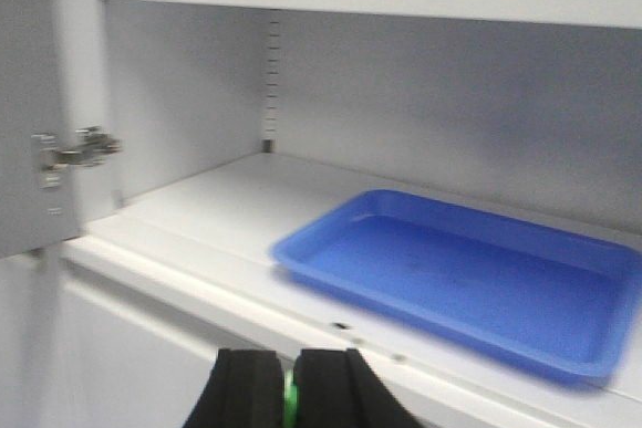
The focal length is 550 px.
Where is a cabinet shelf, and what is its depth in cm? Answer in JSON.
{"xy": [199, 206], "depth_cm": 75.7}
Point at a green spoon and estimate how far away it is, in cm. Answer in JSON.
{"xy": [290, 403], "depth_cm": 9.9}
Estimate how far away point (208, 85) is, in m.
0.841
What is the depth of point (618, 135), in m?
0.685
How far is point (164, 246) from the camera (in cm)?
64.5
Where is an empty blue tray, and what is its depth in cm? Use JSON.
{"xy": [464, 273], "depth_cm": 58.8}
